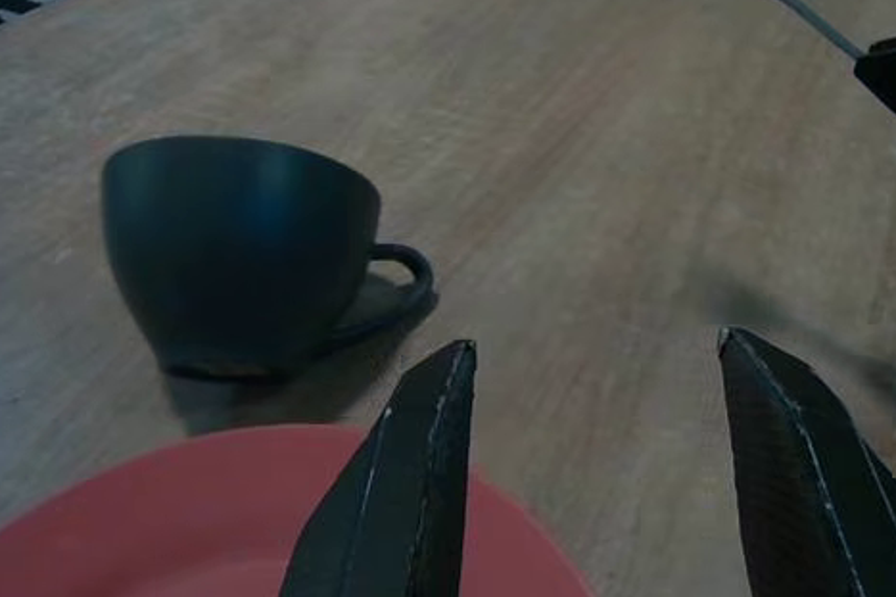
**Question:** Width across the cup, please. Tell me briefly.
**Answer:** Close to 7.5 cm.

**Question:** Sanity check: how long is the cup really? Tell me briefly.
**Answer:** Approximately 11.0 cm.

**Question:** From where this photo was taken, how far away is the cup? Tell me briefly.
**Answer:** Close to 23.3 cm.

